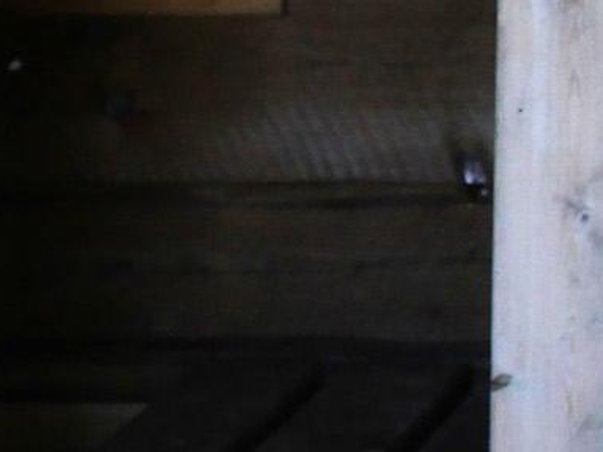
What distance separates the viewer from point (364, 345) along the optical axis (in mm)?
4858

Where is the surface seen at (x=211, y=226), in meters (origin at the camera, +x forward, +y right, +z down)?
(4.87, -0.14, 0.00)

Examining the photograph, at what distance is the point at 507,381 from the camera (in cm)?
291

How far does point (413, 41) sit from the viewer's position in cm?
481

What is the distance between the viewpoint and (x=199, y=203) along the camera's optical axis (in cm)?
486

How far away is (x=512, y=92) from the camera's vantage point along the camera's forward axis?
2.85 m

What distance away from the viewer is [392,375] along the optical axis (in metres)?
4.60

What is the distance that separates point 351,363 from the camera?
472 cm

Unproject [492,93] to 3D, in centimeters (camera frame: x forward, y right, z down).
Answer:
(479, 29, -20)

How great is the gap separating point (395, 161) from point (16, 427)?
74 cm

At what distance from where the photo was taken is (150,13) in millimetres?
4561

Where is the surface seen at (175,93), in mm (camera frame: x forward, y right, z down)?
(4833, -199, -209)

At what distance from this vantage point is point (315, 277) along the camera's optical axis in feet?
16.0
